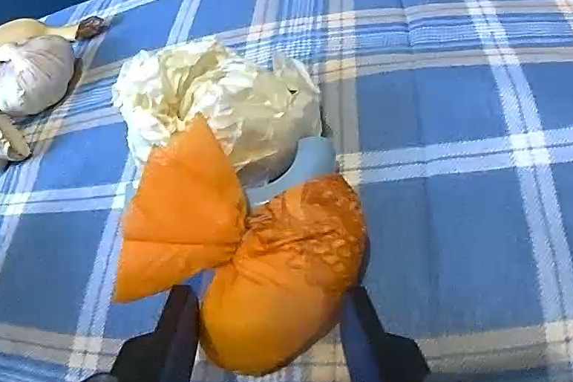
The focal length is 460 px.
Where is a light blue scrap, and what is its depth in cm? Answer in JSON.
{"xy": [309, 166], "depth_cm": 14.1}
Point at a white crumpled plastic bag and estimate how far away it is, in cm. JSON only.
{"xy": [213, 99], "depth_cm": 13.5}
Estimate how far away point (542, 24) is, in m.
0.17
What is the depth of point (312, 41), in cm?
19.9
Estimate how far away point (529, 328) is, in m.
0.11
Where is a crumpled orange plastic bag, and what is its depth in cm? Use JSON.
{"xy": [280, 285], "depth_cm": 11.5}
